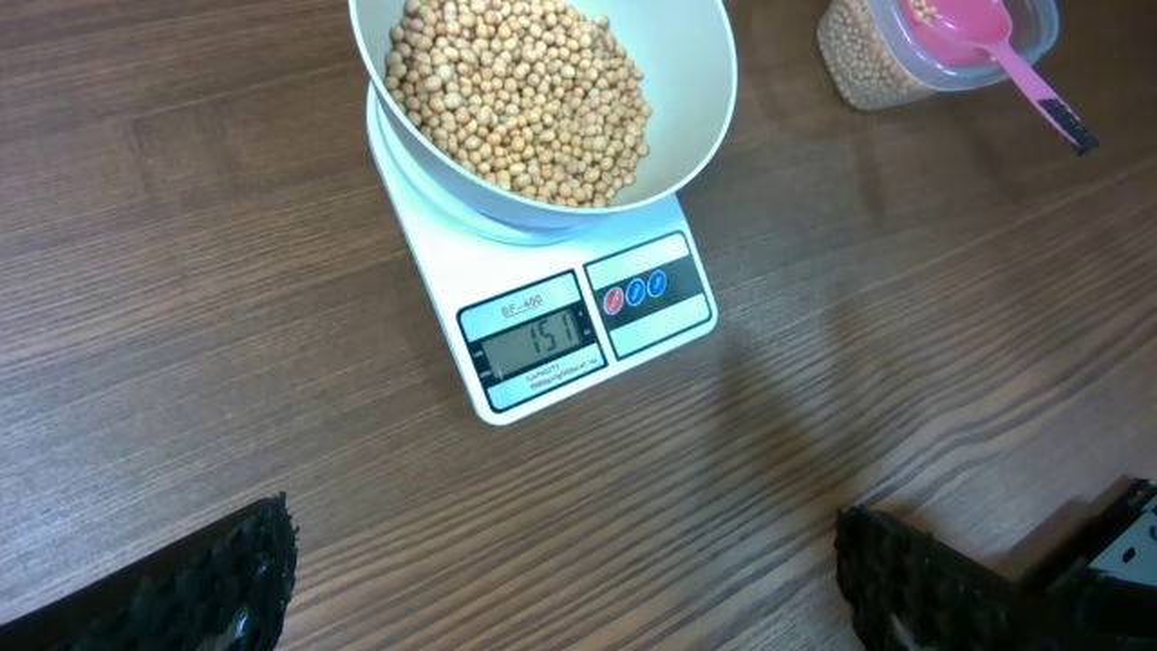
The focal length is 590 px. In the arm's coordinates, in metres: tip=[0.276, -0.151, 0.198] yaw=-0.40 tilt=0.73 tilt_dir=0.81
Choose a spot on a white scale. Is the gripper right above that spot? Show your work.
White scale: pixel (564, 304)
Spot straight below the gripper: (450, 479)
Error right in the picture ≈ 0.052 m
Error up in the picture ≈ 0.089 m
Picture right, in the arm's axes = (cos(yaw), sin(yaw)) = (cos(-0.40), sin(-0.40)) = (0.921, -0.389)
Picture up, in the arm's axes = (-sin(yaw), cos(yaw)) = (0.389, 0.921)
Move = error right × picture right + error up × picture up = 0.052 × (0.921, -0.389) + 0.089 × (0.389, 0.921) = (0.083, 0.062) m
Target = tip + move = (0.276, -0.151) + (0.083, 0.062) = (0.359, -0.089) m
Distance to move = √(0.083² + 0.062²) = 0.104 m
Lined up (within 0.02 m)? 0.104 ≥ 0.02, so no
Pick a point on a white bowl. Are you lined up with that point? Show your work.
White bowl: pixel (673, 33)
Spot straight below the gripper: (450, 479)
Error right in the picture ≈ 0.092 m
Error up in the picture ≈ 0.220 m
Picture right, in the arm's axes = (cos(yaw), sin(yaw)) = (cos(-0.40), sin(-0.40)) = (0.921, -0.389)
Picture up, in the arm's axes = (-sin(yaw), cos(yaw)) = (0.389, 0.921)
Move = error right × picture right + error up × picture up = 0.092 × (0.921, -0.389) + 0.220 × (0.389, 0.921) = (0.170, 0.167) m
Target = tip + move = (0.276, -0.151) + (0.170, 0.167) = (0.446, 0.016) m
Distance to move = √(0.170² + 0.167²) = 0.238 m
Lined up (within 0.02 m)? 0.238 ≥ 0.02, so no
